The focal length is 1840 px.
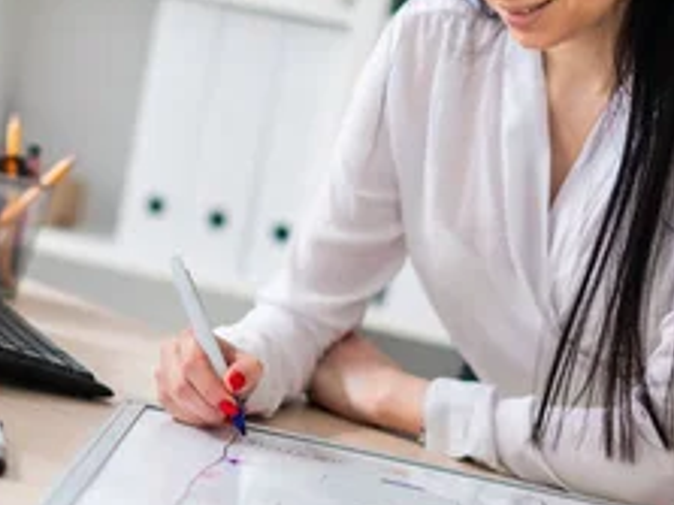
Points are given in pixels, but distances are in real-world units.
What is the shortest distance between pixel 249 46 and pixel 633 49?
35.1 inches

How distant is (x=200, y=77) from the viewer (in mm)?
2377

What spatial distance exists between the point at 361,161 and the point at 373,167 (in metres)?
0.01

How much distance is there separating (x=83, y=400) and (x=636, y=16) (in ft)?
1.85

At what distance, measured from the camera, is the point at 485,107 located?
1.66 metres

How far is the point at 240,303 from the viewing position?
2633 millimetres

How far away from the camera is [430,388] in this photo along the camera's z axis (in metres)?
1.47

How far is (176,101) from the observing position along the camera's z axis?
7.80ft

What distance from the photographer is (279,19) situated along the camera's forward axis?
2.38 m

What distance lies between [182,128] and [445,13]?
2.50 feet

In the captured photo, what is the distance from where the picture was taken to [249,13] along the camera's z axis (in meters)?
2.38

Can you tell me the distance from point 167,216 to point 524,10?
100cm

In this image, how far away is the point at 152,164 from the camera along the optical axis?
239 cm

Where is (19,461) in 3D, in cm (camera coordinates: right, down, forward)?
(-20, 13, 115)

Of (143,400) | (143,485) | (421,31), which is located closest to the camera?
(143,485)

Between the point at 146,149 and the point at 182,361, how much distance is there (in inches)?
42.9

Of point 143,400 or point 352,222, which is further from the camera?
point 352,222

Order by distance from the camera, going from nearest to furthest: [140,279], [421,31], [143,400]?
[143,400], [421,31], [140,279]

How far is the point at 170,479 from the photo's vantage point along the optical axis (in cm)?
113

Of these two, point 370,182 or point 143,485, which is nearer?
point 143,485

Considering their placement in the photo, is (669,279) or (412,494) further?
(669,279)

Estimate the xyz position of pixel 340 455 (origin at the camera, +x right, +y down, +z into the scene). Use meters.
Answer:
(0.00, 0.14, 1.31)

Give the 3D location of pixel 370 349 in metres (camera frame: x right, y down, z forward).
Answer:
(0.03, 0.08, 1.61)
